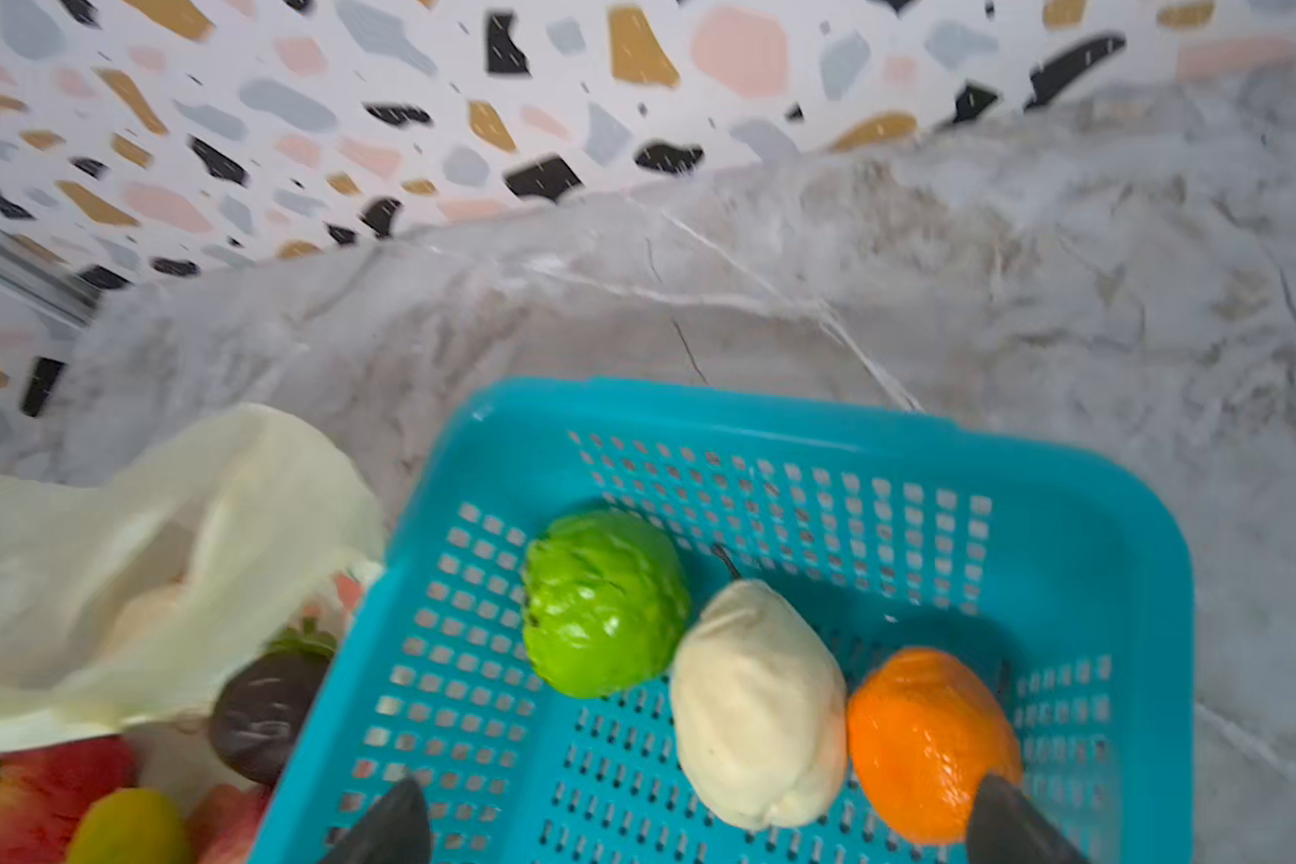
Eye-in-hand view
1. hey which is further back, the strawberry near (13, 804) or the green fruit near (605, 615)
The strawberry
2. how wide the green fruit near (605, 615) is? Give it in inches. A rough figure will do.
Approximately 3 in
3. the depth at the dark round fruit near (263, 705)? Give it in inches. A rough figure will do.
Approximately 12 in
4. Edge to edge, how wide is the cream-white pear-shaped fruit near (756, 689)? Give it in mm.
Approximately 61 mm
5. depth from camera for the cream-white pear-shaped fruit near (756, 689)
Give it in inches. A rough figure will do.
Approximately 9 in
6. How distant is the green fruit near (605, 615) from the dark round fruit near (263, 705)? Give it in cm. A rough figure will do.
Approximately 18 cm
